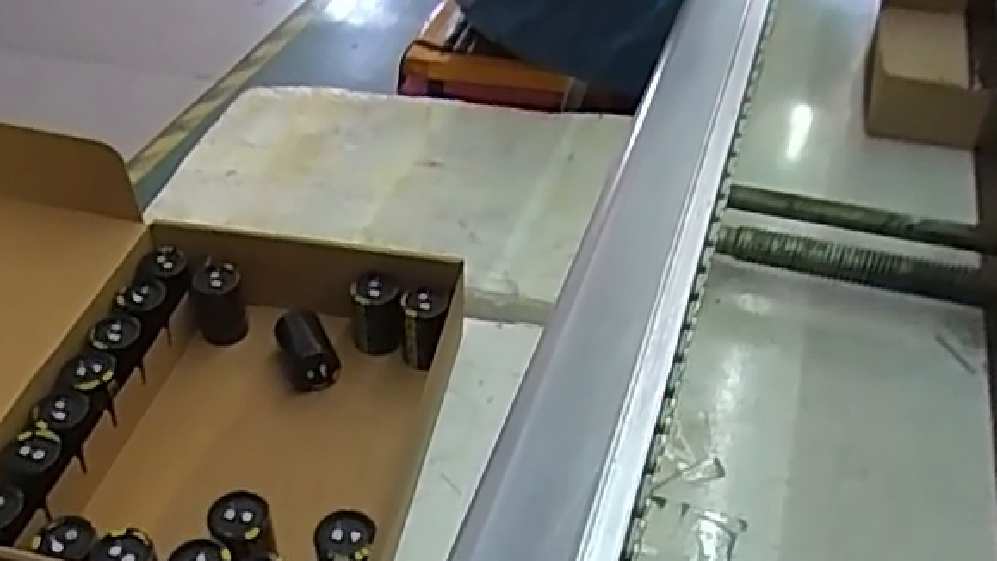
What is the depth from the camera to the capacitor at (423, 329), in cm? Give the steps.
Edges: (430, 287), (411, 367)
Actual size parallel to the image plane ≈ 5.8 cm
Size in the image = √((430 - 411)² + (367 - 287)²) = 82 px
Focal length ≈ 970 px
Distance = focal length · actual size / size in the image = 970 · 5.8 / 82 = 68.6 cm
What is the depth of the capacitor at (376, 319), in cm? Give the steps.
Edges: (373, 271), (377, 356)
Actual size parallel to the image plane ≈ 6.2 cm
Size in the image = √((377 - 373)² + (356 - 271)²) = 85 px
Distance = focal length · actual size / size in the image = 970 · 6.2 / 85 = 70.8 cm
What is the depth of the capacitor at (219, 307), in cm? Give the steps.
Edges: (211, 257), (224, 346)
Actual size parallel to the image plane ≈ 6.6 cm
Size in the image = √((224 - 211)² + (346 - 257)²) = 90 px
Distance = focal length · actual size / size in the image = 970 · 6.6 / 90 = 71.1 cm
